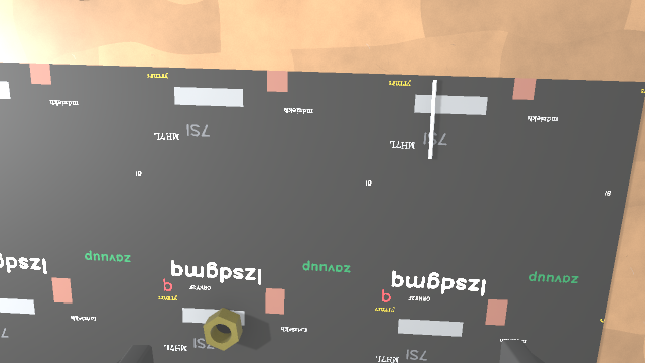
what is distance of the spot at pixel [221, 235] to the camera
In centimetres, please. I'd estimate 38.9 cm.
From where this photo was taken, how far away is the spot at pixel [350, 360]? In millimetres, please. 408 mm or so.
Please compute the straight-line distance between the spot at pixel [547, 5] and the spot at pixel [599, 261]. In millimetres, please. Just about 236 mm.
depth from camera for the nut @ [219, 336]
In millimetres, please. Depth: 401 mm.
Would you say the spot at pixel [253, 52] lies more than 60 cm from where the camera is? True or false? false
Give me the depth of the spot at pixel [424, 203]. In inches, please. It's about 14.7 in away.
